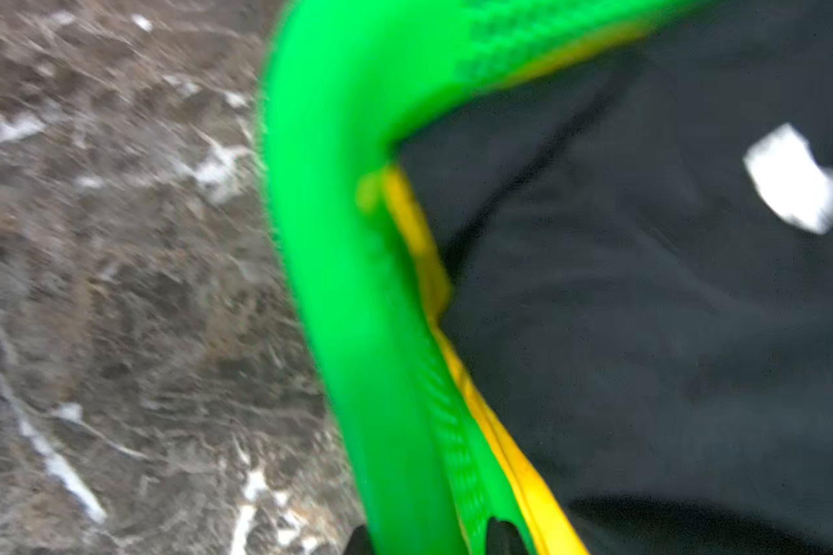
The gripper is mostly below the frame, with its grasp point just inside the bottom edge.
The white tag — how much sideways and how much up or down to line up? right 140 millimetres; up 45 millimetres
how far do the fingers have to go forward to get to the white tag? 103 millimetres
